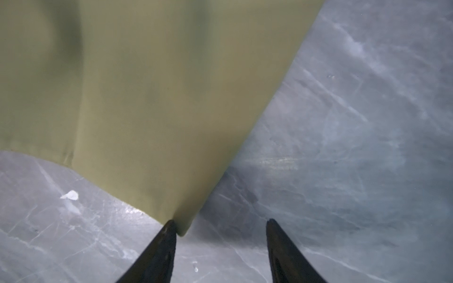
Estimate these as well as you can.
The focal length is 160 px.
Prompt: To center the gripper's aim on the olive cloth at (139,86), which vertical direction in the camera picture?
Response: up

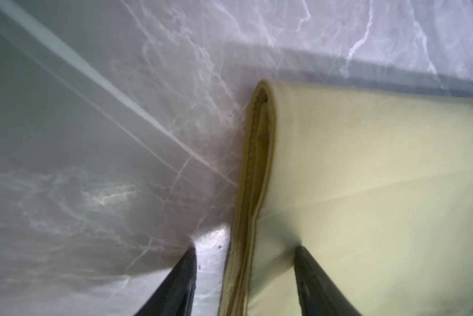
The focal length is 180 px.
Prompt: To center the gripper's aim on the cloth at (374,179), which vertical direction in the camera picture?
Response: up

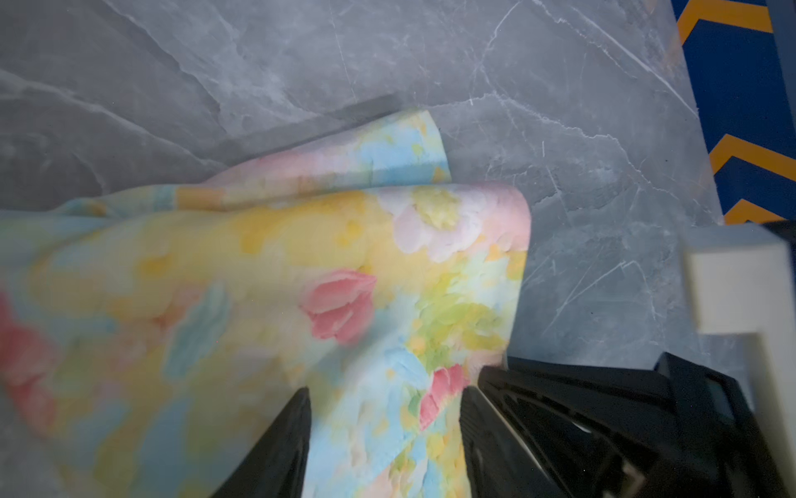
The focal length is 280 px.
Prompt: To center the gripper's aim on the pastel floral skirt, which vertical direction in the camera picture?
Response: up

